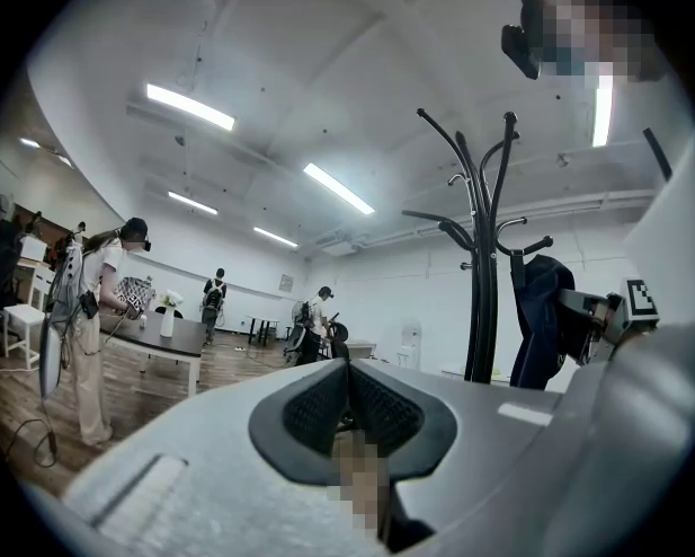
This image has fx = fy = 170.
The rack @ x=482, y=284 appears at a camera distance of 0.3 metres.
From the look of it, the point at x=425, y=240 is 3.2 metres from the camera.
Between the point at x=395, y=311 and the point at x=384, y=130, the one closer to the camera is the point at x=384, y=130.
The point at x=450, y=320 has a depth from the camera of 2.5 metres.
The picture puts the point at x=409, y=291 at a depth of 3.2 metres.
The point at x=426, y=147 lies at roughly 2.1 metres from the camera.
